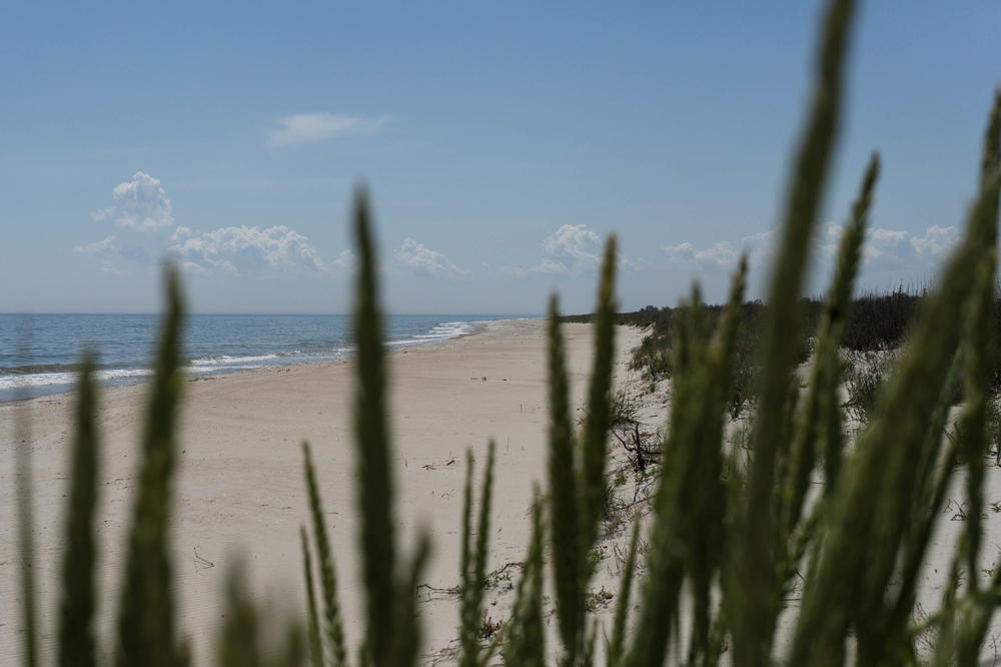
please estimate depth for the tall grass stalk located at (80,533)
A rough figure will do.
Maybe 0.41m.
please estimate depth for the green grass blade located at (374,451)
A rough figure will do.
Maybe 0.34m.
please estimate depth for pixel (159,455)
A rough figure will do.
Maybe 0.36m.
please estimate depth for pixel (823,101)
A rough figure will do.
Maybe 0.30m.
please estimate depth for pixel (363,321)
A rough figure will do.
Maybe 0.34m.
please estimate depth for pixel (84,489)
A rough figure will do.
Maybe 0.40m.
